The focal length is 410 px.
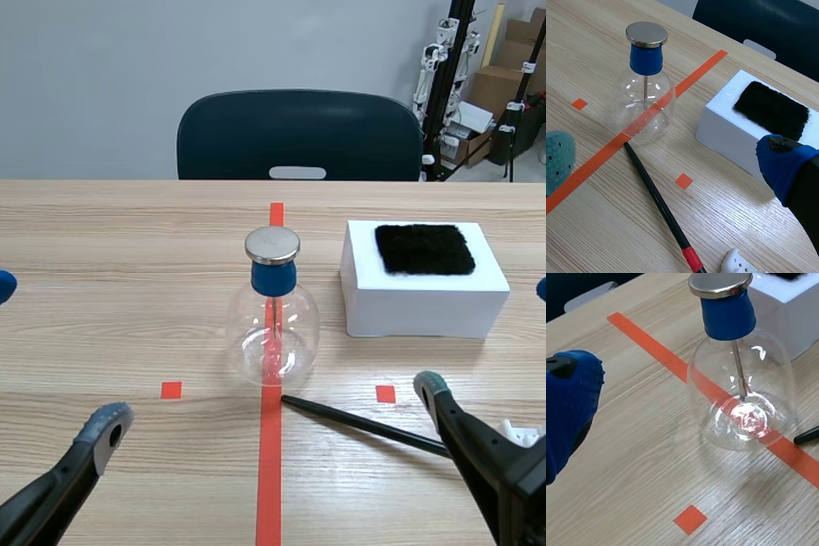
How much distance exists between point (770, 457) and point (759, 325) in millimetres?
152

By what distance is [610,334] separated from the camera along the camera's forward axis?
1.790 feet

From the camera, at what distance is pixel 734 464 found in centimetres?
36.2

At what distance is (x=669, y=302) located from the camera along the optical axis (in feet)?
1.866

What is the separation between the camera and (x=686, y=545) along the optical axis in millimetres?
323

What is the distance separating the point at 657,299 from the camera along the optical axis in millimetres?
583

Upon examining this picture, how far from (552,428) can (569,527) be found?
0.281 m

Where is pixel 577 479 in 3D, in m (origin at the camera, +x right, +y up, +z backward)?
(-0.093, -0.063, -0.390)

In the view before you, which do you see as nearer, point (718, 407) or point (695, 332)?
point (718, 407)

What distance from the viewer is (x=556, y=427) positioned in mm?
101

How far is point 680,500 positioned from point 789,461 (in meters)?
0.098

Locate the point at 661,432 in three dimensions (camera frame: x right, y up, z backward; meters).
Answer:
(-0.019, -0.022, -0.407)

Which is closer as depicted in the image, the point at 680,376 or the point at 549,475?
the point at 549,475

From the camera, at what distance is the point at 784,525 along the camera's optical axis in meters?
0.314

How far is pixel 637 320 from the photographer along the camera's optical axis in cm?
55.5

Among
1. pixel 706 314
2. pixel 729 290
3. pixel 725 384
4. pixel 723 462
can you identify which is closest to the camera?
pixel 729 290

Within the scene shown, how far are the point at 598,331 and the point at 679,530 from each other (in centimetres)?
31.8

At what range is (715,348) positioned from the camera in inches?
12.65

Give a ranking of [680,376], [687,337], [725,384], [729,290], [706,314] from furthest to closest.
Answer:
1. [687,337]
2. [680,376]
3. [725,384]
4. [706,314]
5. [729,290]

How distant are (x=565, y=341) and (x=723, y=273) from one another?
32.3 centimetres

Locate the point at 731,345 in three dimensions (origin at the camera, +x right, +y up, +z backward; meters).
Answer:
(0.038, 0.049, -0.310)

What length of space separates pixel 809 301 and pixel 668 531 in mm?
257

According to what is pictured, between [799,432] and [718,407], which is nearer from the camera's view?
[718,407]
